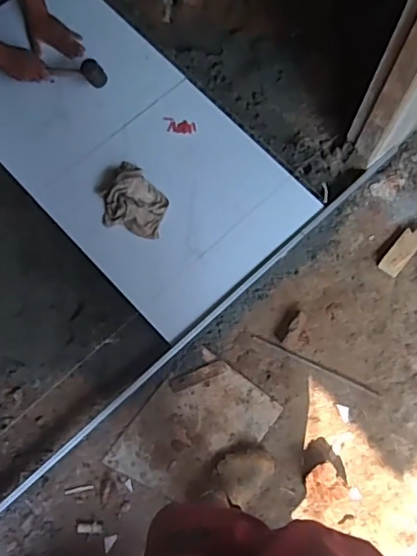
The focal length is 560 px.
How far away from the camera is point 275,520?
135.4cm

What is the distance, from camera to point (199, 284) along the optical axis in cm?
152.6

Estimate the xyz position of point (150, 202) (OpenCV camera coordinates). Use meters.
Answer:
(-0.158, -0.203, 1.521)

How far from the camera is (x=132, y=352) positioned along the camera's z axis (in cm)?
146.0

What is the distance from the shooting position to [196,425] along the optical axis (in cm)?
142.9

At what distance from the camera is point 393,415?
55.71 inches

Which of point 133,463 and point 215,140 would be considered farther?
point 215,140

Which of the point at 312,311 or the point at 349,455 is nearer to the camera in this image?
the point at 349,455

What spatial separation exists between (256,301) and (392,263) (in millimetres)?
399

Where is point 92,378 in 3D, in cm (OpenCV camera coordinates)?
(-30.2, 26.2, 145.1)

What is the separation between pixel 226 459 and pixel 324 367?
358 mm

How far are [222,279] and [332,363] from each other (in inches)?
14.68

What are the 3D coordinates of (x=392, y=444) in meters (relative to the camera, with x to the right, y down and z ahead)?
(0.466, 0.419, 1.392)

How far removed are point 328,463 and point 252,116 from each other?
101.2 centimetres

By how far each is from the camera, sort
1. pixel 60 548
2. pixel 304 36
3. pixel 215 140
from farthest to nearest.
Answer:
pixel 304 36 > pixel 215 140 > pixel 60 548

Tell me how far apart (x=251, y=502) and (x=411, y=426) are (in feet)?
1.473

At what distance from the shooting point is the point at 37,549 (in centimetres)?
131.4

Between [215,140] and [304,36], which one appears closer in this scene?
[215,140]

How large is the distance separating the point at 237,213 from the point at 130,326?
43.6 cm

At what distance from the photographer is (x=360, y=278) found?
1.572 meters

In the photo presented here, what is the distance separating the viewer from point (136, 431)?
1.420 meters

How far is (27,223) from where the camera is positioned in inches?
60.47

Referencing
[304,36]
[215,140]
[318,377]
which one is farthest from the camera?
[304,36]
